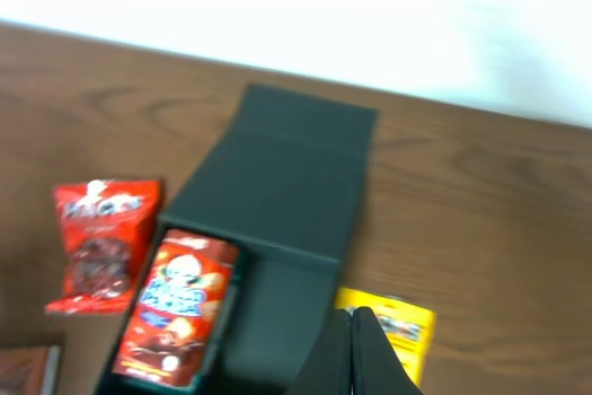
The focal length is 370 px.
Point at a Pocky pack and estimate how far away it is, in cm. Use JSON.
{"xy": [107, 209], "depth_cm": 45.0}
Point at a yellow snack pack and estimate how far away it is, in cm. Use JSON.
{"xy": [406, 319], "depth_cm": 43.4}
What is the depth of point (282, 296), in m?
0.445
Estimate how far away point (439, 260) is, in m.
0.467
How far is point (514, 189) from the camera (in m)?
0.502
